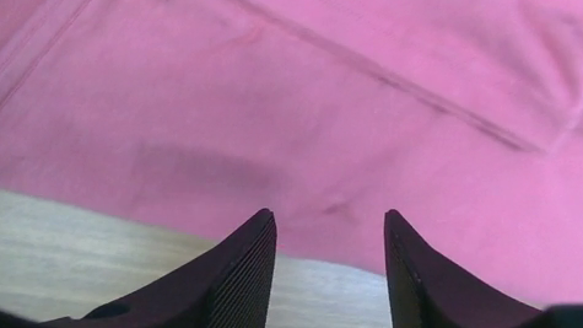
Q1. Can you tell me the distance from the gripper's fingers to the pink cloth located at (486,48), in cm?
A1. about 12.8 centimeters

